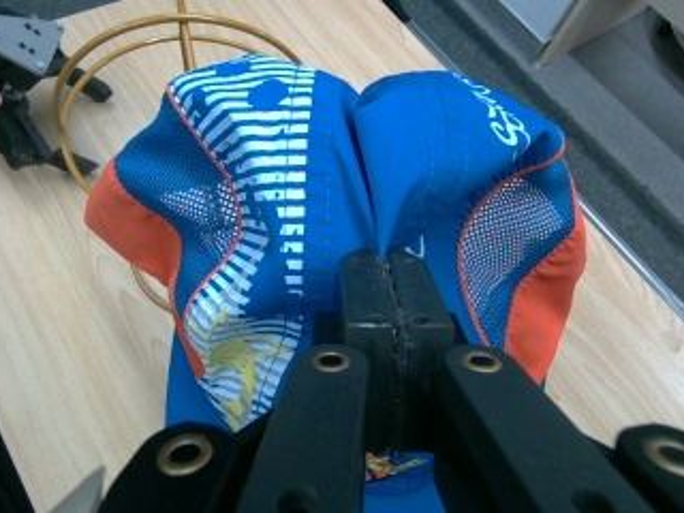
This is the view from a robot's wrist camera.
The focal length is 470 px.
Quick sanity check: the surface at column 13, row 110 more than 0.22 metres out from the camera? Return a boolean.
True
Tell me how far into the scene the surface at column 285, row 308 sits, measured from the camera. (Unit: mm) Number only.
118
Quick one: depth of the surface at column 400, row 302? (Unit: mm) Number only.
88
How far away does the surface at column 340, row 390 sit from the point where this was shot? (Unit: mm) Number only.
64
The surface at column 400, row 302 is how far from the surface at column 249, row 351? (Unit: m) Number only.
0.053
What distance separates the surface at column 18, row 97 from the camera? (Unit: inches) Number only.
15.9
